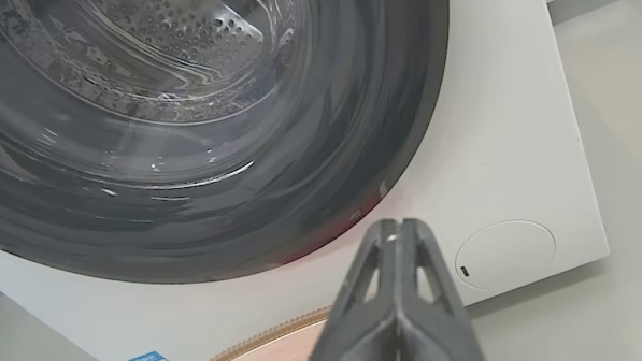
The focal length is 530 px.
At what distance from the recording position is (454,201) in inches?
19.90

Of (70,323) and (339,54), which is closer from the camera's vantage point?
(339,54)

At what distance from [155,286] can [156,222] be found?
0.337 ft

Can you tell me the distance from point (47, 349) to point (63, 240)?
751mm

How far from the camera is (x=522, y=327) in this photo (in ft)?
1.882

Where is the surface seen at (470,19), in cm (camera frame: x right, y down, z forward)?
(11.5, -12.5, 41.0)

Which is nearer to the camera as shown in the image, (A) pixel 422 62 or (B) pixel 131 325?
(A) pixel 422 62

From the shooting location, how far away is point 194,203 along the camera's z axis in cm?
50.2

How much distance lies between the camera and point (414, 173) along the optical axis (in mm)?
489

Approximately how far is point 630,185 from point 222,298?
52.3cm

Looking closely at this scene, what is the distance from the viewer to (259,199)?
1.590ft

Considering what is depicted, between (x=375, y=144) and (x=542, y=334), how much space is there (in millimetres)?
303

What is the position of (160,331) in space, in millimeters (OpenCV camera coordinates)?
(-177, 171, 626)

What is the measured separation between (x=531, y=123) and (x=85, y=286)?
47.5 centimetres

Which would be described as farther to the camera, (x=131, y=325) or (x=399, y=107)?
(x=131, y=325)

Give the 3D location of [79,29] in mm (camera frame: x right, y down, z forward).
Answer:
(-193, -121, 483)

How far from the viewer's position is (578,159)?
1.569ft

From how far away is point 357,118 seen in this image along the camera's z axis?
0.437 metres

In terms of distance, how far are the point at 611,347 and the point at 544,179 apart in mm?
191

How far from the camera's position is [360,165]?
0.456 metres

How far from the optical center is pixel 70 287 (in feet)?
1.941
